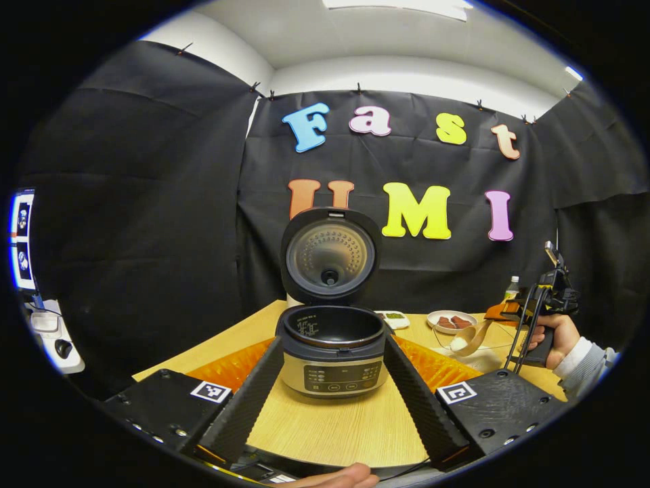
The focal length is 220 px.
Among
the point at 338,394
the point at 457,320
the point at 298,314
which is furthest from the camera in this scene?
the point at 457,320

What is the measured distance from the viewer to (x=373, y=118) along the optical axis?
3.016 ft

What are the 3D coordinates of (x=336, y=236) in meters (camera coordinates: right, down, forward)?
(0.025, -0.017, 0.463)

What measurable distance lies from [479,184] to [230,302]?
54.88 inches

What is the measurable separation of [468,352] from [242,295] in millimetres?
1005

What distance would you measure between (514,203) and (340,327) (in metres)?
1.049

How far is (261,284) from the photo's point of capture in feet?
3.318

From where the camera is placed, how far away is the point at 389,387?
326mm

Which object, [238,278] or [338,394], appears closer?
[338,394]

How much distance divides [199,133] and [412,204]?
40.94 inches

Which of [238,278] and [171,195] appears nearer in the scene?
[171,195]

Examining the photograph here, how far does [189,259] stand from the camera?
78.4 cm

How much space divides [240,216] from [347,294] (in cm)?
76.5

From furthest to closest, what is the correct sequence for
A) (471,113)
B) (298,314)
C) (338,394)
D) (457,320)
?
(471,113) → (457,320) → (298,314) → (338,394)

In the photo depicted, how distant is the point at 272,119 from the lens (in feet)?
3.276

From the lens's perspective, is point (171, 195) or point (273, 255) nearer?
point (171, 195)

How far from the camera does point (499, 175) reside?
2.559ft

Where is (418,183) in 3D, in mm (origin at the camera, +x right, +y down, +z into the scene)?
(425, -322, 897)

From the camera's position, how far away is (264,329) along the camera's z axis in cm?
60.2

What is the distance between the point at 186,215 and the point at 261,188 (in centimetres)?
39.5

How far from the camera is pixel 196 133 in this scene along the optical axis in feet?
2.335

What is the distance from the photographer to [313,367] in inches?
10.83

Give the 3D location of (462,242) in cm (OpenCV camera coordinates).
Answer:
(62.4, -1.2, 84.6)
